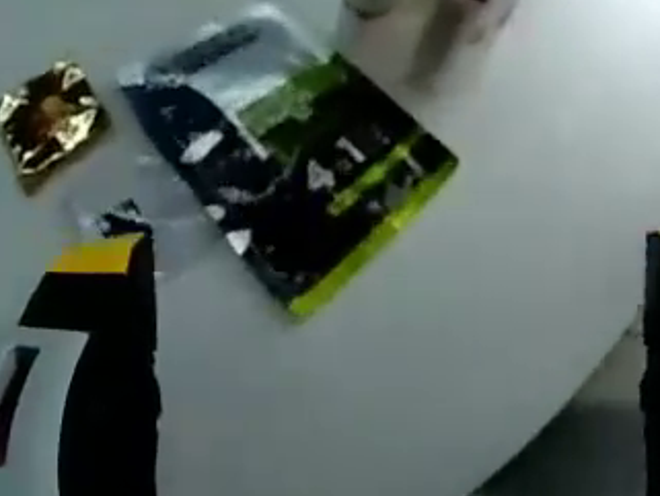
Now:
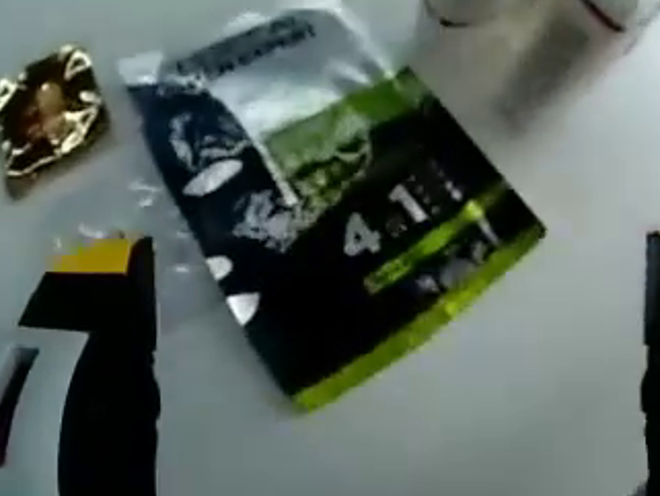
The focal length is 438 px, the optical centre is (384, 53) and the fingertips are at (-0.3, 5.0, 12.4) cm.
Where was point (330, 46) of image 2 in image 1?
[276, 43]
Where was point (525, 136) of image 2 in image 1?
[433, 91]
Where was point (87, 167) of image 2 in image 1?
[94, 156]
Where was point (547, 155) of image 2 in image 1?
[452, 103]
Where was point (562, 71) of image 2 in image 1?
[452, 36]
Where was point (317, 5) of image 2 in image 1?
[261, 13]
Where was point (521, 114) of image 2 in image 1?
[428, 74]
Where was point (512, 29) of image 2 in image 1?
[415, 13]
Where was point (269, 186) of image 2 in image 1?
[245, 148]
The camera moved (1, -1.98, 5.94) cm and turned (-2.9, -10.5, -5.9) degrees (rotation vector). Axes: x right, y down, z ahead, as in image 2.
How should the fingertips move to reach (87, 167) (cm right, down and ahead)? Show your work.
In image 1: (94, 156)
Lens distortion: noticeable, but triangulation still works here
With the camera's turn undone = (94, 156) rotated by (2.9, 10.5, 5.9) degrees = (193, 101)
Disparity in x = 193 - 87 = 106 px
Pixels from centre = 193 - 384 = -191 px
Depth = (focal length * move right - pixels from centre * move ahead) / disparity = (438 * 1 - (-191) * 5.94) / 106 = (438 - (-1134.54)) / 106 = 1572.54 / 106 = 14.8 cm
Right of the camera: about -12.5 cm
Down from the camera: about 4.8 cm
Offset = (right, down, depth) - fingertips = (-12.5, 4.8, 14.8) - (-0.3, 5.0, 12.4) = (-12.2, -0.2, 2.4) cm
Between the fingers? no
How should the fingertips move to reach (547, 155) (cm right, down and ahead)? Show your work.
In image 1: (452, 103)
Lens distortion: too large to triangulate
Estimated depth: about 18.6 cm
Right of the camera: about 7.5 cm
Down from the camera: about 4.6 cm
Offset = (right, down, depth) - fingertips = (7.5, 4.6, 18.6) - (-0.3, 5.0, 12.4) = (7.8, -0.4, 6.2) cm
Between the fingers? no
